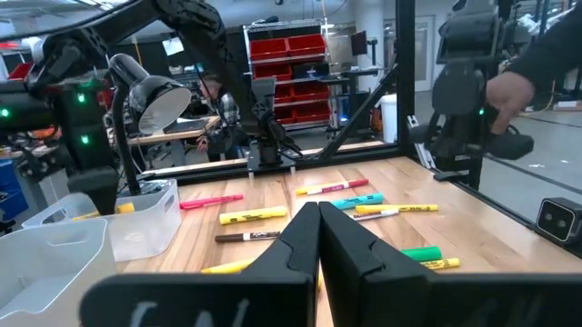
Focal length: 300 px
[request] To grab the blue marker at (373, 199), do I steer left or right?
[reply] right
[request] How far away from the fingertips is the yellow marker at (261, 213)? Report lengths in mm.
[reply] 431
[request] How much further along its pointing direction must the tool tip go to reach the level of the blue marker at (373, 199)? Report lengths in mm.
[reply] 388
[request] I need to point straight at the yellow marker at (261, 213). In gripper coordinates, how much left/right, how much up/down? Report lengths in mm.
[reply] left 69, then down 206
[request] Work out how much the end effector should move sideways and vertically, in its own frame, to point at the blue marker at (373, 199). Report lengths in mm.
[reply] right 134, then down 184
